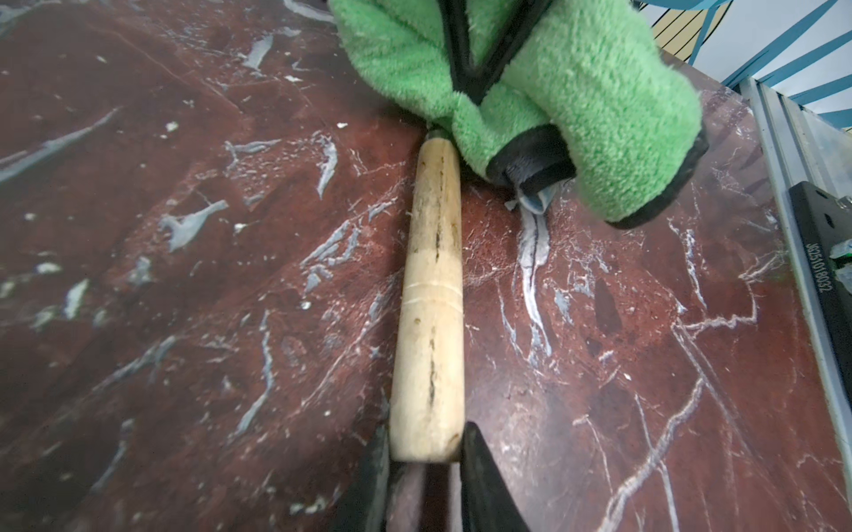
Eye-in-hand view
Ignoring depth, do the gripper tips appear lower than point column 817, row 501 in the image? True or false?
false
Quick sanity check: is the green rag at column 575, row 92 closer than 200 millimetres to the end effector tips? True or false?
true
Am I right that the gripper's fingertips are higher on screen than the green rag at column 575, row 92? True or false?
false
